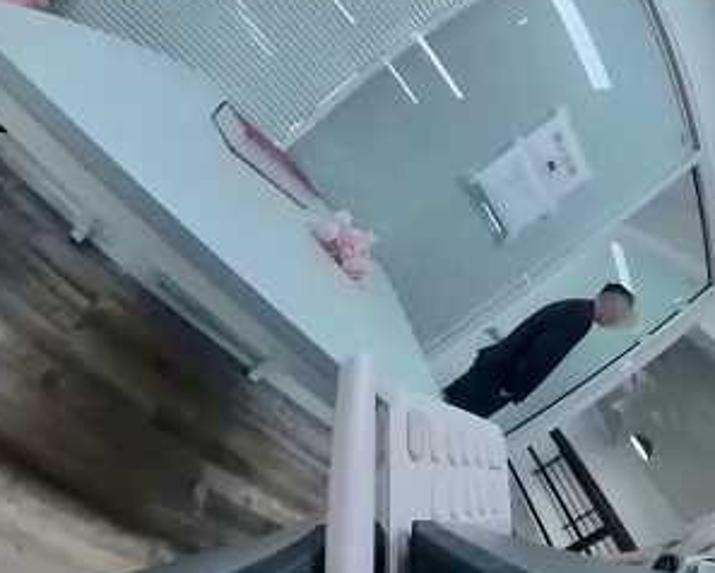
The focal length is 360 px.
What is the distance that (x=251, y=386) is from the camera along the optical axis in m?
1.548

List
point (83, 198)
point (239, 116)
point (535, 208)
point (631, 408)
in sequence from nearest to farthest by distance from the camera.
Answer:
point (83, 198)
point (239, 116)
point (535, 208)
point (631, 408)

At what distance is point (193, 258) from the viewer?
1.267ft

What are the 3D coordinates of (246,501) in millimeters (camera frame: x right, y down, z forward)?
(-381, 710, 1055)

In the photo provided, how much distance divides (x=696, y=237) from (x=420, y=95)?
1.887 meters

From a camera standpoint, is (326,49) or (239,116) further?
(326,49)

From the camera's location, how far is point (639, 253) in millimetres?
1774

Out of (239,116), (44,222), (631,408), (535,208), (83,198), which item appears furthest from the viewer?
(631,408)

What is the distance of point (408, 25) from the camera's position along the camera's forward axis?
1152mm

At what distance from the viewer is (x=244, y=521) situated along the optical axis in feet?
3.237

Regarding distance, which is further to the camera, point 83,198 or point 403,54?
point 403,54

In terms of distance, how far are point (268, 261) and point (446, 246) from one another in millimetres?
1159

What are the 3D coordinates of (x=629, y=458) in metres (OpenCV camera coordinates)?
(3.689, 2.192, 3.804)

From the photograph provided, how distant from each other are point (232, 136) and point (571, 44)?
4.441 feet

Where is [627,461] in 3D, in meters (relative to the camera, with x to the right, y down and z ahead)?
(3.648, 2.221, 3.797)

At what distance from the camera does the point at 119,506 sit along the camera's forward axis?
72.0 centimetres

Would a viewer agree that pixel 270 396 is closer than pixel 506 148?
No

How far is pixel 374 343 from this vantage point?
2.090 feet

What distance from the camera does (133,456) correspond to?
33.97 inches

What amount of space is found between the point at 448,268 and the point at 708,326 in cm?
196.3

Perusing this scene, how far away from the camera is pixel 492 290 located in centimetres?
165.3

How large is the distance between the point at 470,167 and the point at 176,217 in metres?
1.276

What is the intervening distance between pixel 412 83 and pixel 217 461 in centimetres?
148.1
